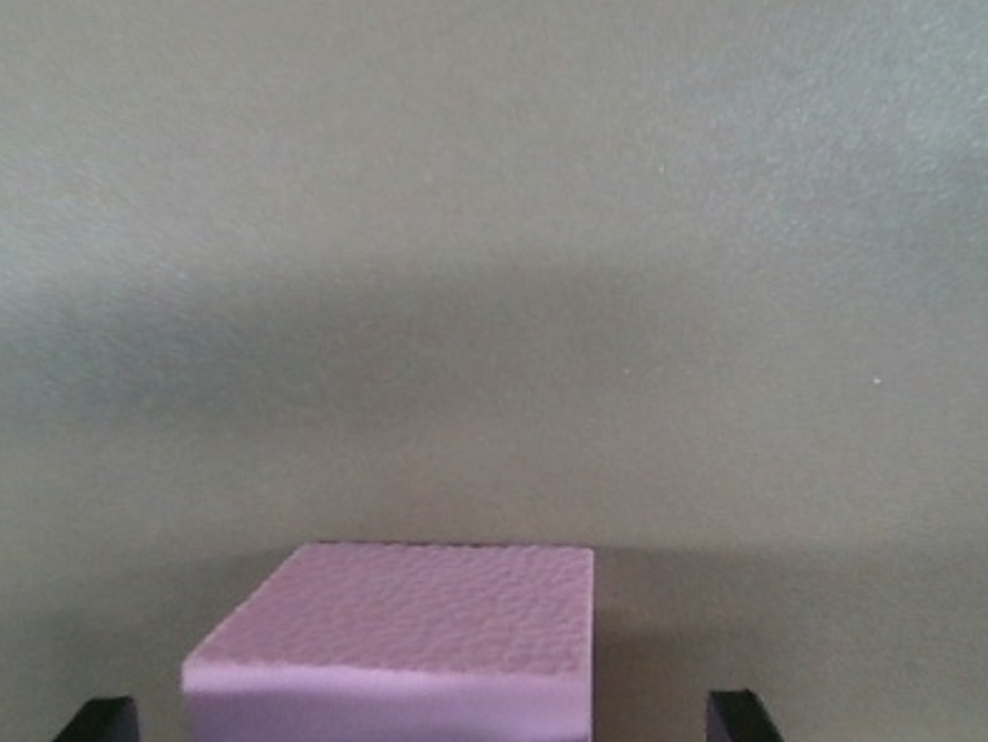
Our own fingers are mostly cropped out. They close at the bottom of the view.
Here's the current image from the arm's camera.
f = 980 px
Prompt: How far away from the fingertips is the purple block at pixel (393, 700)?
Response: It measures 37 millimetres.

